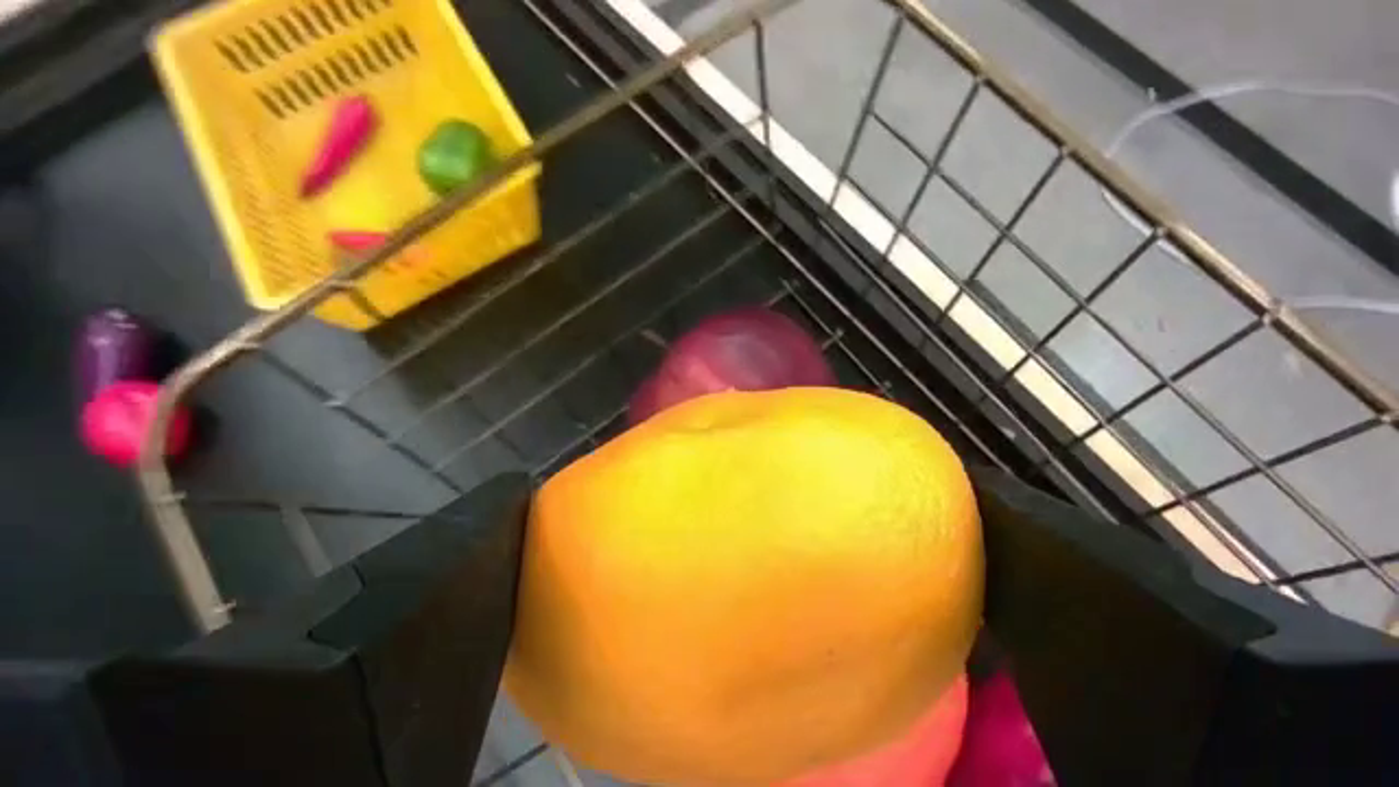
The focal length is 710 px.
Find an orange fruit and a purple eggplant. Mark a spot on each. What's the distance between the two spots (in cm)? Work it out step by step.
Orange fruit: pixel (750, 611), depth ≈ 7.8 cm
Purple eggplant: pixel (114, 357), depth ≈ 28.4 cm
Offset across the image ≈ 24.3 cm
Depth offset = 28.4 − 7.8 = 20.6 cm
Straight-line distance = √(offset across the image² + depth offset²) = √(24.3² + 20.6²) = 31.9 cm
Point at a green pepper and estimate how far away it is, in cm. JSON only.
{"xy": [453, 156], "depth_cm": 29.2}
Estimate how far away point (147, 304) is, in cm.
30.6
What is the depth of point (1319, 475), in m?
1.084
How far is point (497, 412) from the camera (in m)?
0.281
